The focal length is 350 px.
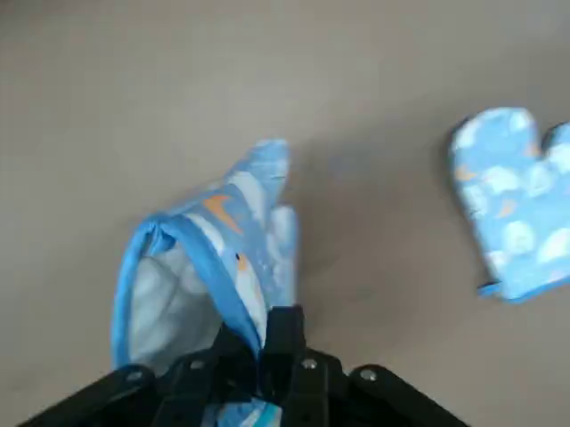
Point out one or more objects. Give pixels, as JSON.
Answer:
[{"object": "mitt", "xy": [209, 259]}]

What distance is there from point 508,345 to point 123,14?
2.211ft

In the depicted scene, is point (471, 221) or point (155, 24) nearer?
point (155, 24)

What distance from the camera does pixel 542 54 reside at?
41.6 cm

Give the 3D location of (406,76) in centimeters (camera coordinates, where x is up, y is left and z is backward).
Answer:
(17.0, -14.4, -41.5)

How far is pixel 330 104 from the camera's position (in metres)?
0.418

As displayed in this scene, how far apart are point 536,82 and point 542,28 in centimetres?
6.0

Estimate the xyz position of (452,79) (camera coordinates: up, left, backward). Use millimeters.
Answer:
(169, -202, -418)

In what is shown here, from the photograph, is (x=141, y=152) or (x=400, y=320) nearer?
(x=141, y=152)

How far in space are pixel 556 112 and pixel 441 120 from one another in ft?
0.487

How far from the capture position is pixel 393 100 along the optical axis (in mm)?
420

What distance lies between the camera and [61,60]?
39.2 cm

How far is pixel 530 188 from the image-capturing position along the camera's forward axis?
0.434 meters

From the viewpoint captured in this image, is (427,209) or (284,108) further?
(427,209)

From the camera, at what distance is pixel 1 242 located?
1.427ft

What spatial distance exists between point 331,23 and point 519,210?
1.087ft

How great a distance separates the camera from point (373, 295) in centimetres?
47.7

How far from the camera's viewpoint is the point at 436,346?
19.66 inches
